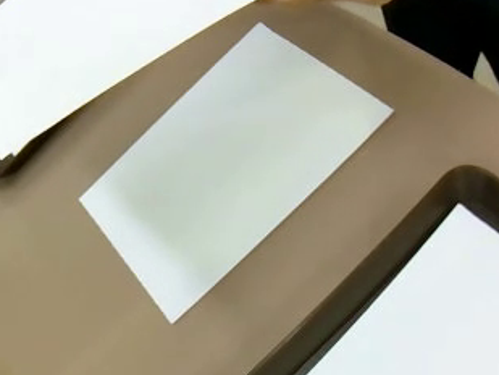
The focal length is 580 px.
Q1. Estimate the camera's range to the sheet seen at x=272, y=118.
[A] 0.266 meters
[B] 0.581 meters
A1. B

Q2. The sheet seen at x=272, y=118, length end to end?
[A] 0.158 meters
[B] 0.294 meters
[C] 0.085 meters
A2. B

